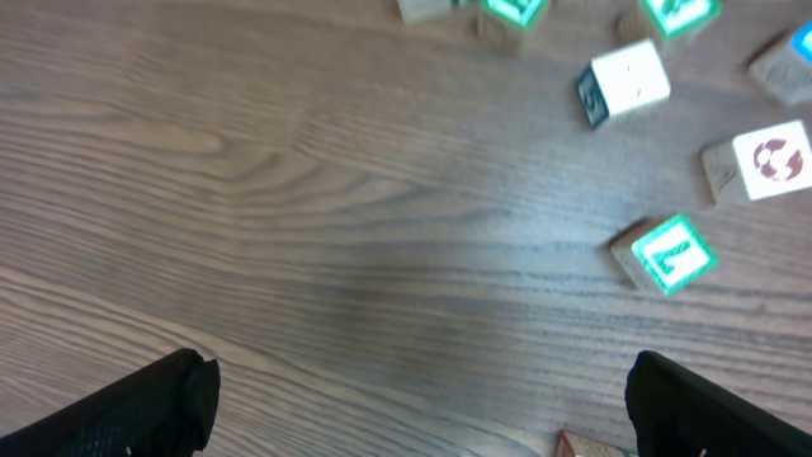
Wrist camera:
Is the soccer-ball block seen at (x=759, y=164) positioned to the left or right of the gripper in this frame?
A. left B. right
B
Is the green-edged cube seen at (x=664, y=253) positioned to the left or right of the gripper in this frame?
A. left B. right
B
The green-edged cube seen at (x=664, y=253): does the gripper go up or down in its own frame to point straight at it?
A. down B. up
A
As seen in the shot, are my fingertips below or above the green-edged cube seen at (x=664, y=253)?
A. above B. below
B
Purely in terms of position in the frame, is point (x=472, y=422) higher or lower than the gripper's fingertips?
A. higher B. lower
B
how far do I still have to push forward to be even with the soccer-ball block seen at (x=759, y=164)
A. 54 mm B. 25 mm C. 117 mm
C
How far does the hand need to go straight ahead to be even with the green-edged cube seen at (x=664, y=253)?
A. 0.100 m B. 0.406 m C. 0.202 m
A
